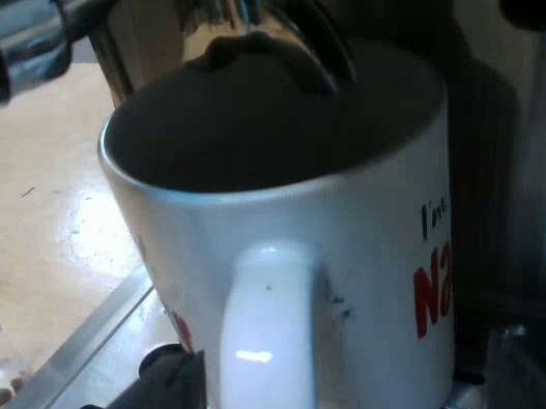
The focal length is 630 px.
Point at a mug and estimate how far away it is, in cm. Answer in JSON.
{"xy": [286, 212], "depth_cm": 12.1}
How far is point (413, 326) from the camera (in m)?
0.15
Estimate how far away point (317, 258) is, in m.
0.13
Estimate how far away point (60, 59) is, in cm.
9.9
